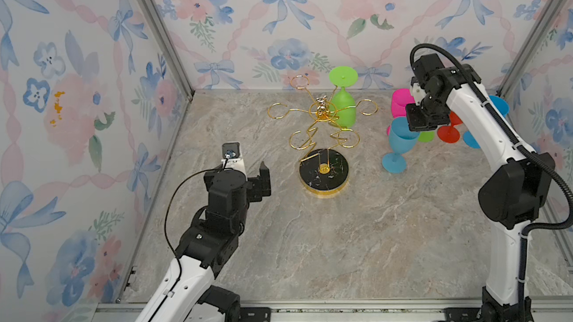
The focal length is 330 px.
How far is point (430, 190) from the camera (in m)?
0.983
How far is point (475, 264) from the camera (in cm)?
84.6
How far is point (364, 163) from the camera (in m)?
1.042
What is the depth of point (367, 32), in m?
1.081
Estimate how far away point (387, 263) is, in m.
0.850
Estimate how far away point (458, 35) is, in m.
1.087
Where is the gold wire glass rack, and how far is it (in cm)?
(324, 171), 99.9 cm
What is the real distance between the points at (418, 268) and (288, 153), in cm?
50.6
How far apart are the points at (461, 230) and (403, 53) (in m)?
0.600
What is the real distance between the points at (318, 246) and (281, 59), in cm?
64.0
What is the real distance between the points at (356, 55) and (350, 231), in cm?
59.3
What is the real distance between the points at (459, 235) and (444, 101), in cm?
43.2
